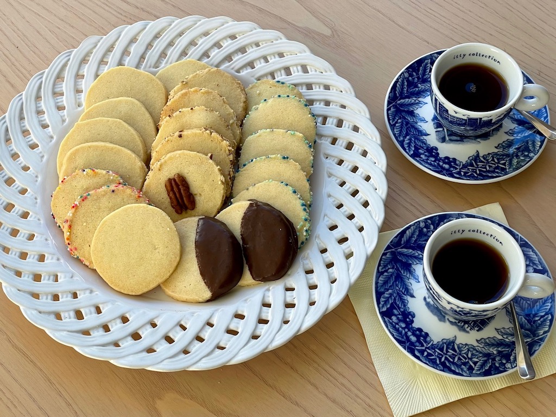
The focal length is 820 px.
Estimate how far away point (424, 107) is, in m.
0.64
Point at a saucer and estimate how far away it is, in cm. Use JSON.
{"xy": [452, 145], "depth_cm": 61.8}
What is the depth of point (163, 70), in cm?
62.6
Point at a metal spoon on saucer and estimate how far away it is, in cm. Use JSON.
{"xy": [522, 349], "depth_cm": 52.4}
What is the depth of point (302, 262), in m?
0.56
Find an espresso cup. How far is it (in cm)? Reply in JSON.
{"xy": [479, 88], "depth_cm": 60.8}
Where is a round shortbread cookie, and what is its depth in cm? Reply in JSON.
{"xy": [135, 248], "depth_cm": 55.5}
